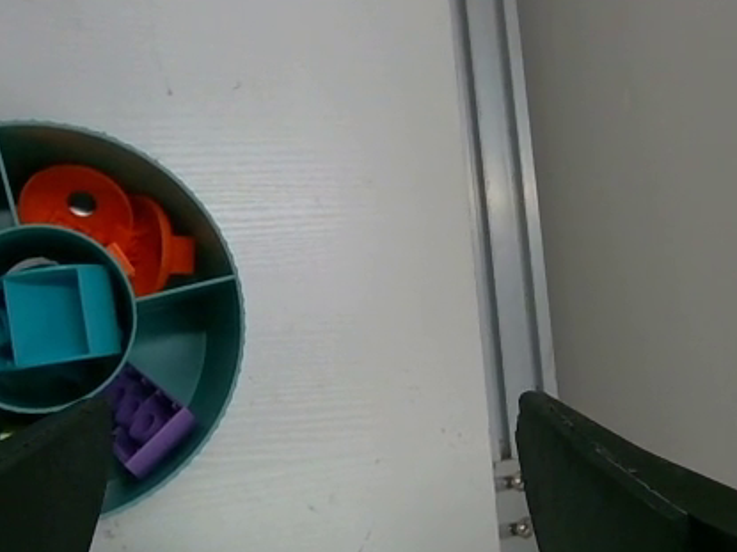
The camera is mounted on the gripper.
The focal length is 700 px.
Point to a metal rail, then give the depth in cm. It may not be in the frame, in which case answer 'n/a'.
(487, 155), 44.6 cm

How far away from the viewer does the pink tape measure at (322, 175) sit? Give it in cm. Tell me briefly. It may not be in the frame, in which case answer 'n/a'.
n/a

